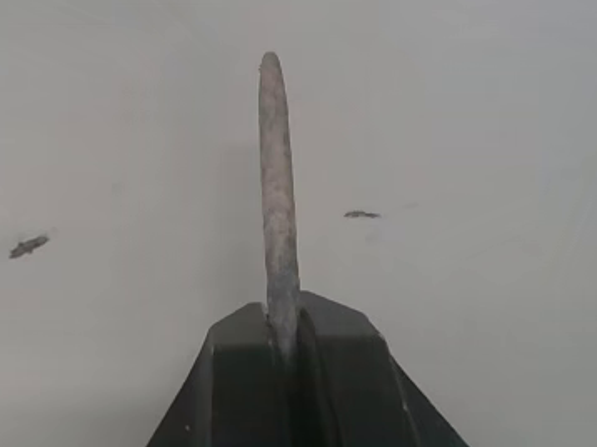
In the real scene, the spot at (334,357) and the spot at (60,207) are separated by 8 centimetres, point to point.
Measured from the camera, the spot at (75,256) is 13 centimetres away.
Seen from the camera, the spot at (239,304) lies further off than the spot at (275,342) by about 4 centimetres.
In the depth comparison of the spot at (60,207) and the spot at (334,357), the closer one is the spot at (334,357).
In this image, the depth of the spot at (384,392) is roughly 7 centimetres.
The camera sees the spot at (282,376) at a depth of 8 centimetres.
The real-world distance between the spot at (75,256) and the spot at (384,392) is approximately 8 centimetres.
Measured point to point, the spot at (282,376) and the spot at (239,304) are 4 centimetres apart.
